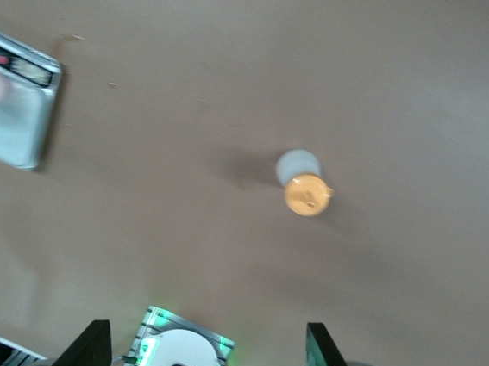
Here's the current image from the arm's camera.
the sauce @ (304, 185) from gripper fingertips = 28.1 cm
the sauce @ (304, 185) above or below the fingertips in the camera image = above
